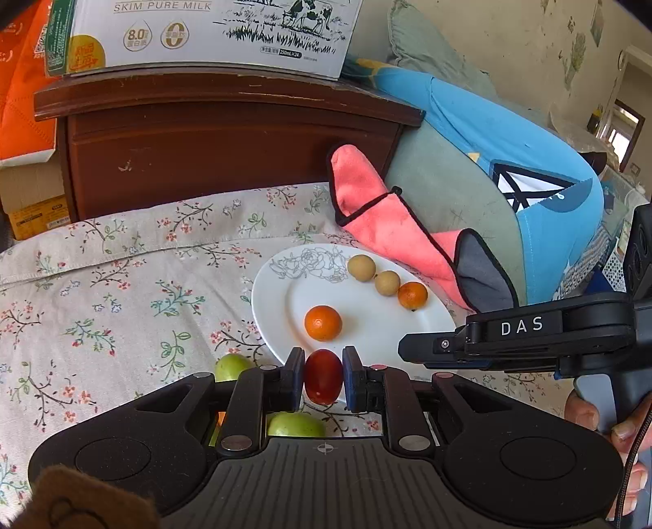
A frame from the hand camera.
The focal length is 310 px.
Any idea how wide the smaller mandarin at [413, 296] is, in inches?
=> It measures about 1.2 inches.
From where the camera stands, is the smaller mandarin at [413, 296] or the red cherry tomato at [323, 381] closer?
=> Closer: the red cherry tomato
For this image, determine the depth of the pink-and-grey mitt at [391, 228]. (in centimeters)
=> I'd estimate 39.7 centimeters.
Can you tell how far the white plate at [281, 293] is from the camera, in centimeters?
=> 26.9 centimeters, roughly.
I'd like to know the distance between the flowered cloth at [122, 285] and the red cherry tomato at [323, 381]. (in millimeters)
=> Approximately 215 millimeters.
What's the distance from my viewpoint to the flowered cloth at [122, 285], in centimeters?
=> 23.3 centimeters or so.
